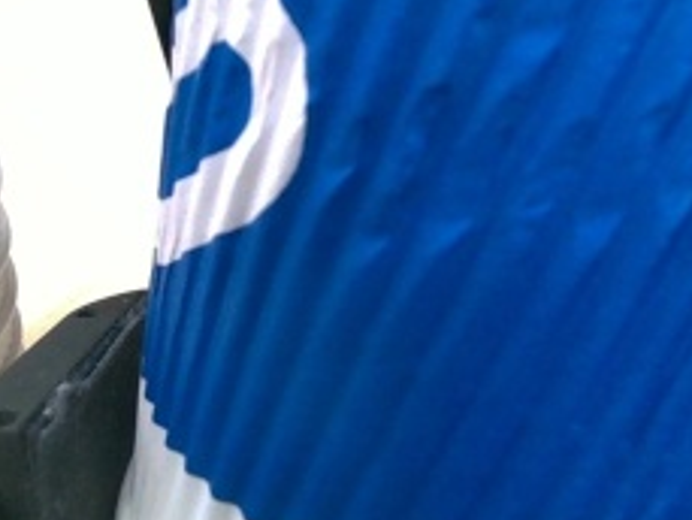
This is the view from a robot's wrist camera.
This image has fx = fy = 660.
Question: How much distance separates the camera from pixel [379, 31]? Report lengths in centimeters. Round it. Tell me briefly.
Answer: Pixel [379, 31] is at a depth of 4cm.

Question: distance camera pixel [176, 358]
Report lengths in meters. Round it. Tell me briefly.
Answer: Pixel [176, 358] is at a depth of 0.06m.

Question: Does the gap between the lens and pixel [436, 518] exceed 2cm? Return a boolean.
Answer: true

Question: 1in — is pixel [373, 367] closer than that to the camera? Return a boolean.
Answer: false

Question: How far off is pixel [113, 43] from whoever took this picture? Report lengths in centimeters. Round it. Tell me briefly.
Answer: From the viewpoint of this photo, pixel [113, 43] is 41cm away.

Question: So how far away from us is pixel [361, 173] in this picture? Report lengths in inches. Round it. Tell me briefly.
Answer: The camera sees pixel [361, 173] at a depth of 2in.

